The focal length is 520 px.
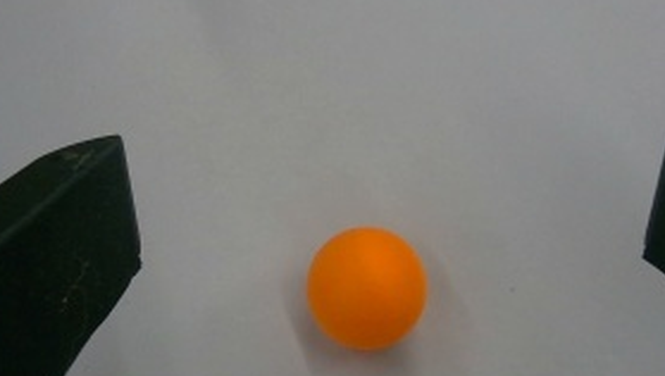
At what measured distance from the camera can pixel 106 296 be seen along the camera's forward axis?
0.081 m

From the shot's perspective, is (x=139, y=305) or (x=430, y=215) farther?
(x=430, y=215)

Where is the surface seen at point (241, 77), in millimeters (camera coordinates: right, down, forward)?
(-44, -54, 253)

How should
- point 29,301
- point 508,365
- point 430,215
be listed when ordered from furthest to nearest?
point 430,215 > point 508,365 > point 29,301

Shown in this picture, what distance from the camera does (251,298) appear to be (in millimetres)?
195

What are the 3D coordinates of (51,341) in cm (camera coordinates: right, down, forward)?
(-3.6, 2.0, 6.8)

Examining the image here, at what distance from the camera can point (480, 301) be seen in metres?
0.195

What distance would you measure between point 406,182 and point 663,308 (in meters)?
0.110

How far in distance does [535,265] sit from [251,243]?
0.367ft

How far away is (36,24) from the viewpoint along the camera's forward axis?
10.69 inches

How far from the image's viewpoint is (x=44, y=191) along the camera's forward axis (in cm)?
7.0

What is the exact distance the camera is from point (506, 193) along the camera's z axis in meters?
0.220

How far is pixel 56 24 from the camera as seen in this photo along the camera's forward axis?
272 millimetres

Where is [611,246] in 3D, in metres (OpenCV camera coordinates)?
(0.113, 0.024, 0.206)

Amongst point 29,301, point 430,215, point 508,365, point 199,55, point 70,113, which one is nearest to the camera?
point 29,301

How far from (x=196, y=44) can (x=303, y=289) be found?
0.144 metres

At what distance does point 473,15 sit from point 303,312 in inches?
7.39

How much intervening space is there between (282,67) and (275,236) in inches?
3.66

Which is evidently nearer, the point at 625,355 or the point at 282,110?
the point at 625,355

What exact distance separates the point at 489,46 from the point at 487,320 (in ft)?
0.482

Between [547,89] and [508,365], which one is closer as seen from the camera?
[508,365]

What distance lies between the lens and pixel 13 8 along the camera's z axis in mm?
279

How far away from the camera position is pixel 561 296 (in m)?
0.196
